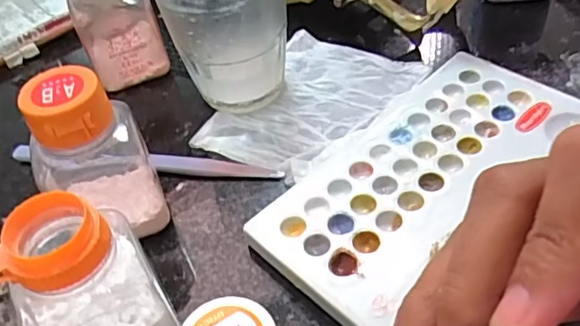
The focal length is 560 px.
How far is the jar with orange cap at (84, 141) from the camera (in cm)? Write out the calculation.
Endpoints: (73, 65), (139, 237)
Actual size ≈ 7.4 cm
Size in the image = √((139 - 73)² + (237 - 65)²) = 184 px
Depth = focal length × actual size / size in the image = 560 × 7.4 / 184 = 22.5 cm
